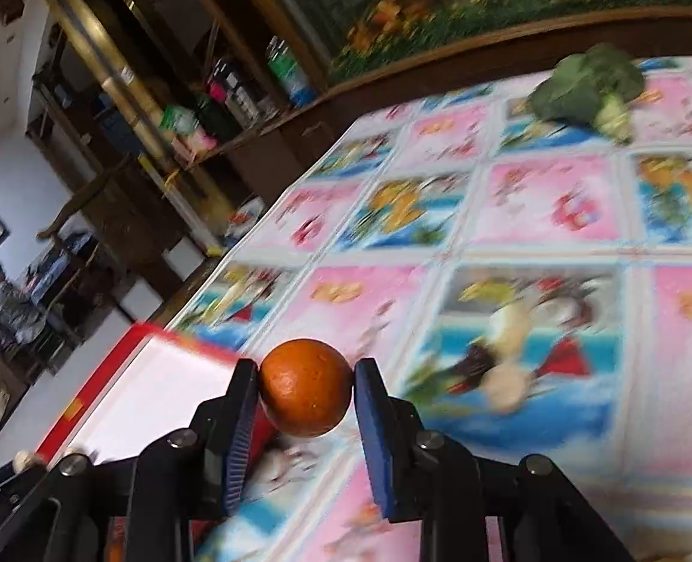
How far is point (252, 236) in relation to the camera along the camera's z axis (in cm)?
47.4

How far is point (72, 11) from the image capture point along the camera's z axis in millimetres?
1335

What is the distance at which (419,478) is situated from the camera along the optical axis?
2.87 inches

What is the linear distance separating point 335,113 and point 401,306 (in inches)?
53.68

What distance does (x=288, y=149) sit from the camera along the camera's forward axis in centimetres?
147.6

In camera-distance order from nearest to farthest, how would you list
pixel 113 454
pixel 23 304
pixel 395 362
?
1. pixel 395 362
2. pixel 113 454
3. pixel 23 304

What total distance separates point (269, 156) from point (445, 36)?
3.006 ft

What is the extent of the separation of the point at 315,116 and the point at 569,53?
102.0 cm

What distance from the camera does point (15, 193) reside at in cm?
328.4

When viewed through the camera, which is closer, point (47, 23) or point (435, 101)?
point (435, 101)

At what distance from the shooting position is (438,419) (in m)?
0.186

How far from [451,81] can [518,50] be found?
27.3 centimetres

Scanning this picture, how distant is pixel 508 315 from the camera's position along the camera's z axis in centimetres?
21.2

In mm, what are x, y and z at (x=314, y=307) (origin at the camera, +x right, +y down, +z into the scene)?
(-27, 23, 316)

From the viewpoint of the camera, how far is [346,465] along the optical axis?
0.189 meters

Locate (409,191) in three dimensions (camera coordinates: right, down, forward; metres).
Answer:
(0.069, -0.096, 0.387)

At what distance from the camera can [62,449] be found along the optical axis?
294 millimetres

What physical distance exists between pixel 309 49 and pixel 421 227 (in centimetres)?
131.6

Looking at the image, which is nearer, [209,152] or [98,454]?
[98,454]

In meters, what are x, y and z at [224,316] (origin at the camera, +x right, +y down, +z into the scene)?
(-0.126, 0.037, 0.371)

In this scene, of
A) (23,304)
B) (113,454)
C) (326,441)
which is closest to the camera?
(326,441)

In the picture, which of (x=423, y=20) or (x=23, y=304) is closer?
(x=423, y=20)

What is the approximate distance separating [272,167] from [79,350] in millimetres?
2825
